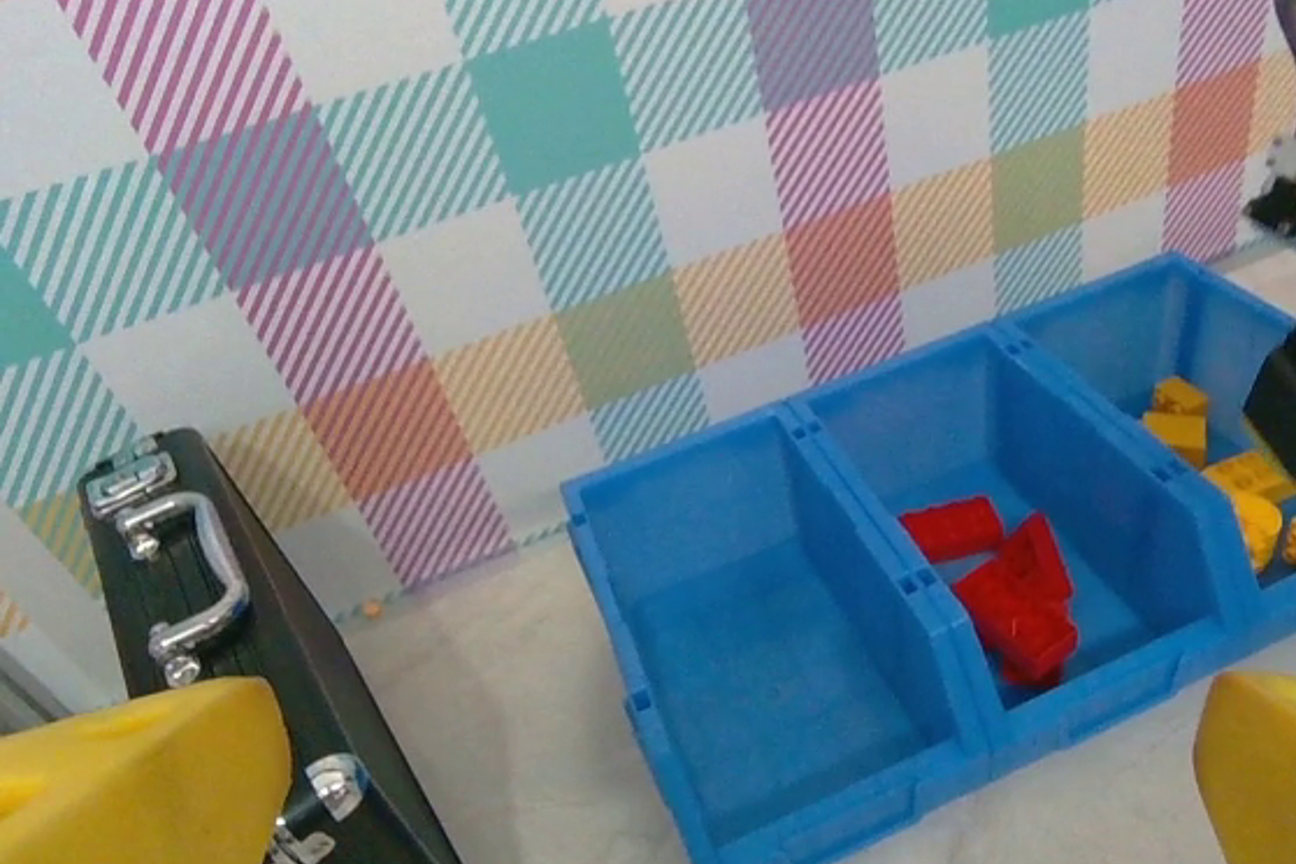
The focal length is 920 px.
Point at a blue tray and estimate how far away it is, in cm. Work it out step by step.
Position in the image: (818, 697)
Opposite edges: (938, 341), (1102, 728)
Size in pixels = sqrt((1102 - 938)^2 + (728 - 341)^2) = 420 px
Physical size ≈ 25.0 cm
Distance = focal length * physical size / size in pixels = 920 * 25.0 / 420 = 54.8 cm
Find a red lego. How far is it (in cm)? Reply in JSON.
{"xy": [953, 530], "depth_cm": 59.7}
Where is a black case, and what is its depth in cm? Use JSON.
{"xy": [363, 860], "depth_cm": 32.3}
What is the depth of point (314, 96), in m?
0.50
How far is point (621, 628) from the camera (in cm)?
46.7
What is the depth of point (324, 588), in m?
0.66
